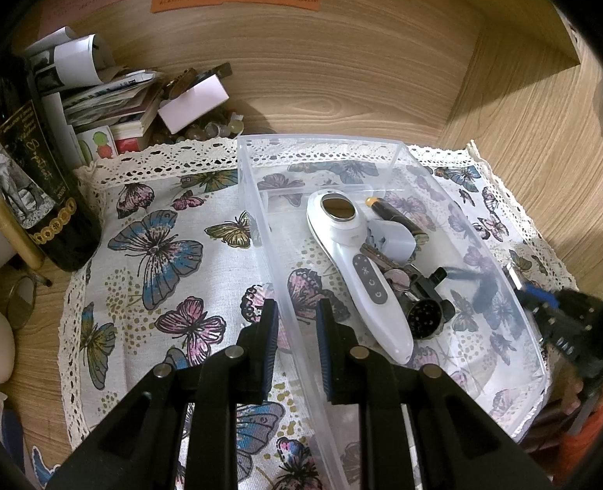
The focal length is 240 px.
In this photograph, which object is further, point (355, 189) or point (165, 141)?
point (355, 189)

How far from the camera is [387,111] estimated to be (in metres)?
0.348

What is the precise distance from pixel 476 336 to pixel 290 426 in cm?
18.1

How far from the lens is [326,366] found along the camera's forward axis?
0.074 meters

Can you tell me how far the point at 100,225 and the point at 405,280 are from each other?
0.298 metres

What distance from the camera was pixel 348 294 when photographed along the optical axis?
18.3 centimetres

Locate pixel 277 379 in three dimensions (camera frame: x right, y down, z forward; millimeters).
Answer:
(-15, 86, 135)

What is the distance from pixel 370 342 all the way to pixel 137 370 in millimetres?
167

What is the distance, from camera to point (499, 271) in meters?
0.132

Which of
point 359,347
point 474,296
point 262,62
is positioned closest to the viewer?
point 359,347

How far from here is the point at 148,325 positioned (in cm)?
13.8

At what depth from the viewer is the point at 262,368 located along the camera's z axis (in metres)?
0.072

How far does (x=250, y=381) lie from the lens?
6.7 centimetres

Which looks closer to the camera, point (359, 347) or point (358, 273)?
point (359, 347)

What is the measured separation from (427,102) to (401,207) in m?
0.267

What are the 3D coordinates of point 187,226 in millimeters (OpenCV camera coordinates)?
(-102, -17, 195)

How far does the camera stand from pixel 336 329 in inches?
3.61

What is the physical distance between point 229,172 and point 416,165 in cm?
18.8

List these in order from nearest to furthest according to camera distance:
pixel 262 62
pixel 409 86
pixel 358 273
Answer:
1. pixel 358 273
2. pixel 262 62
3. pixel 409 86

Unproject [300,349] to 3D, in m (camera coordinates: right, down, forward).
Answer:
(0.000, 0.043, 0.092)

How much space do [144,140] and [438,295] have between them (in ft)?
1.011

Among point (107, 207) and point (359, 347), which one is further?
point (107, 207)

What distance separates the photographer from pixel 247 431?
10.8 cm
